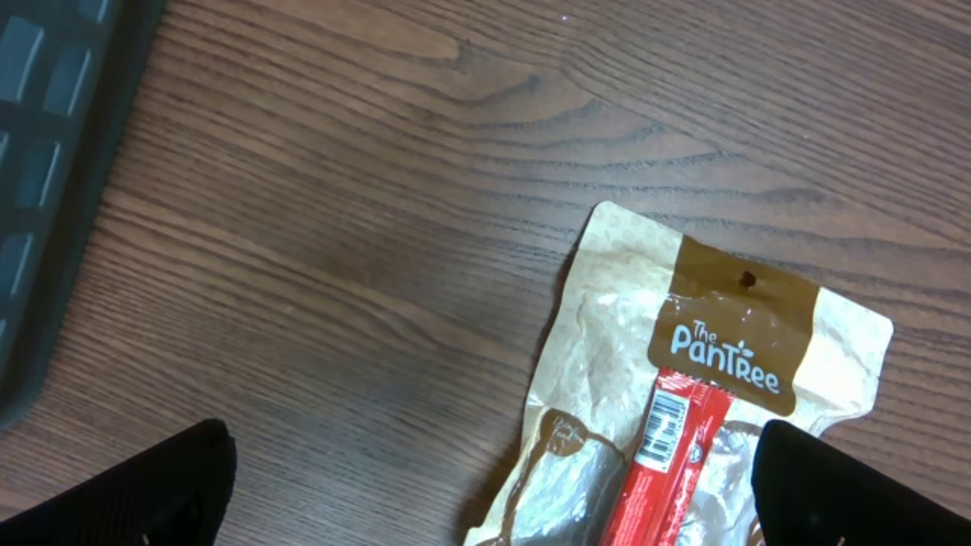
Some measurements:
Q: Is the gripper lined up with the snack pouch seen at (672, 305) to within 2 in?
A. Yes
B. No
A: B
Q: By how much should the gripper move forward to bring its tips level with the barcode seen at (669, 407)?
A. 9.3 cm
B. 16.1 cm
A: A
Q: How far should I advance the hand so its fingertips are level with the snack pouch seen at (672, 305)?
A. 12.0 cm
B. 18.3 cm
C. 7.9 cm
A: A
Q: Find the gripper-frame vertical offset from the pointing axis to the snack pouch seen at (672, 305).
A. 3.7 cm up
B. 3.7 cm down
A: B
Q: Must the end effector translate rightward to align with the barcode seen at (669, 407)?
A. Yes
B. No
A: A
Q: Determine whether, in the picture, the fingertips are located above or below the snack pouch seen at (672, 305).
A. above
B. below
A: B
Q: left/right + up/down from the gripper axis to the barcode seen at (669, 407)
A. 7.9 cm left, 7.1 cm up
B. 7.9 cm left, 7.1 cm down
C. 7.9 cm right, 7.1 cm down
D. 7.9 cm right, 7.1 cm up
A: C
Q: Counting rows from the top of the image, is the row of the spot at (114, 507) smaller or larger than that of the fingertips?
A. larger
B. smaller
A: A
